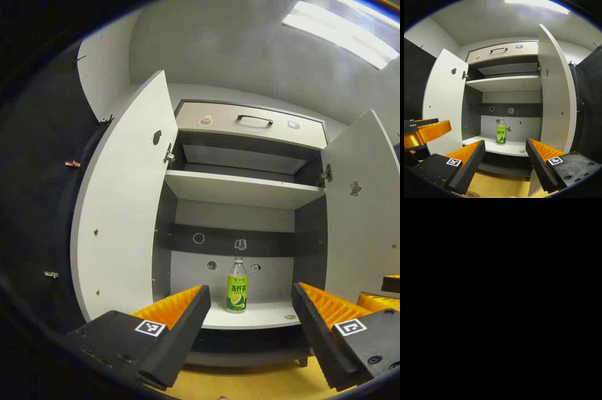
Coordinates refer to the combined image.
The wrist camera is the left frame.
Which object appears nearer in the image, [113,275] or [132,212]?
[113,275]

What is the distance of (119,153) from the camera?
0.258 meters

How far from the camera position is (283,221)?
657 mm

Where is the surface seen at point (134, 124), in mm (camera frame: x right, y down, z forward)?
(-127, -147, 277)

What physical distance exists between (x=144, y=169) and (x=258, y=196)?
37.8 centimetres

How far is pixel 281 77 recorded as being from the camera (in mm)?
1185

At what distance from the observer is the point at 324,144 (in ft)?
1.510

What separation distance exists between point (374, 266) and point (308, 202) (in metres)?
0.385

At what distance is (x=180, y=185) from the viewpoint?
571 mm

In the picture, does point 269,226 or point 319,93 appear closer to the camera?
point 269,226

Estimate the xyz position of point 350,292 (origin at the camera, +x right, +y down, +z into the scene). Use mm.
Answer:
(316, 245, 240)

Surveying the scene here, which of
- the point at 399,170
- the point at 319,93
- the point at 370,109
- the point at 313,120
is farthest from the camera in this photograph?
the point at 319,93

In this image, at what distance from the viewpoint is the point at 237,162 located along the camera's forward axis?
0.692 m

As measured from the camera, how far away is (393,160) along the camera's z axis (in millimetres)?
171

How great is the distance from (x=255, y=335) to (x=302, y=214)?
0.616m

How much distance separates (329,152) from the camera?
41.4cm

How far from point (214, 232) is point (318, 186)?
1.392ft

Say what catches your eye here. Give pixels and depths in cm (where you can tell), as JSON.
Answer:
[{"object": "bottom shelf", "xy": [257, 317], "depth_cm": 40.4}, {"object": "bottle", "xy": [237, 286], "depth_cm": 45.2}, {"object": "light wooden floor", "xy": [251, 384]}, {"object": "grey ceiling", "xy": [241, 49]}]
